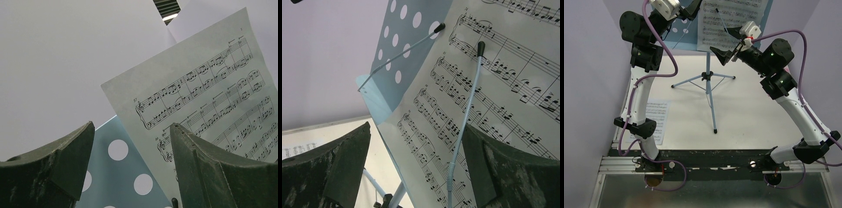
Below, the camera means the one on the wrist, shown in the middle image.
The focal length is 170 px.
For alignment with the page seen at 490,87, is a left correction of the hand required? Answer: No.
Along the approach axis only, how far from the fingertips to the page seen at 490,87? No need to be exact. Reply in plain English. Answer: Depth-wise, along the approach, the page seen at 490,87 lies in front of the fingers by 2 cm.
